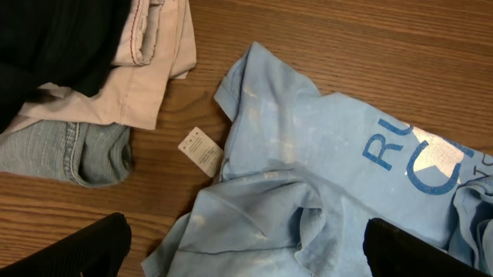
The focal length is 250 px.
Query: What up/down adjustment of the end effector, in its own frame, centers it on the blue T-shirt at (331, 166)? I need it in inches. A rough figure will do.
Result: down 2 in
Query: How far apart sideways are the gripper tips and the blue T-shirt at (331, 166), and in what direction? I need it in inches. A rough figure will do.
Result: right 3 in
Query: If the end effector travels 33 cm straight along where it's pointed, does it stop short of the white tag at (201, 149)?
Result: no
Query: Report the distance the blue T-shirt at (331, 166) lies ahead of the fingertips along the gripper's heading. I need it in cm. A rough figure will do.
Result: roughly 13 cm
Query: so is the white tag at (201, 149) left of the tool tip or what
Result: yes
